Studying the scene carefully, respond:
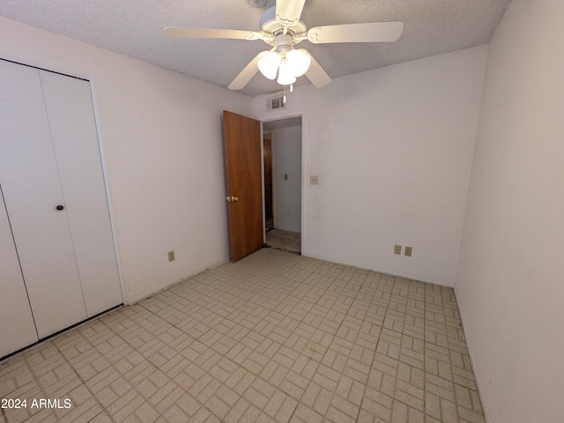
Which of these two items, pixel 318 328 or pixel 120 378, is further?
pixel 318 328

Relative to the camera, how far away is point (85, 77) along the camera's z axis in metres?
1.71

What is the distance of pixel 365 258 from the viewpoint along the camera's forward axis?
2.71m

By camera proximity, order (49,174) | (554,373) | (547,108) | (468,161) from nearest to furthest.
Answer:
(554,373)
(547,108)
(49,174)
(468,161)

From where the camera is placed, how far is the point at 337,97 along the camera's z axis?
2.55 metres

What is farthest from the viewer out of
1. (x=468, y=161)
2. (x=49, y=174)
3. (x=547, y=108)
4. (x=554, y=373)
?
(x=468, y=161)

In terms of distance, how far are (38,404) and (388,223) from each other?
9.93 ft

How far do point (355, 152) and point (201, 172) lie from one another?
185 cm

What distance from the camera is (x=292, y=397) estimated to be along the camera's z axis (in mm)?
1238

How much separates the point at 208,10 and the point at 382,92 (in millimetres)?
1801

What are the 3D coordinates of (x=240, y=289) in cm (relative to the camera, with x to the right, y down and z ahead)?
(-45, 84, 234)

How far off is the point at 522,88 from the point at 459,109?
3.41 feet

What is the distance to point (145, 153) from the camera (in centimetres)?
210

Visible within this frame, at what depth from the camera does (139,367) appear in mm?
1432

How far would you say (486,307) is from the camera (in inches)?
51.0

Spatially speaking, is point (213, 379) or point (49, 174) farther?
point (49, 174)

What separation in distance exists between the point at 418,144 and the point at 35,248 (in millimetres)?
3387

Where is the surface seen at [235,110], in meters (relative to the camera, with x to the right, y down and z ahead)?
(-0.63, -1.38, 2.98)

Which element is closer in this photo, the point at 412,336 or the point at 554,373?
the point at 554,373

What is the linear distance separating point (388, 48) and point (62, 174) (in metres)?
2.83

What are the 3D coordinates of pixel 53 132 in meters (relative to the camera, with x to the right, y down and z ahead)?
(-1.68, -0.58, 1.60)

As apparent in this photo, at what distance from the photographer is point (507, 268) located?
107cm

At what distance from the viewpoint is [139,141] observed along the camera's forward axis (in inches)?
80.4
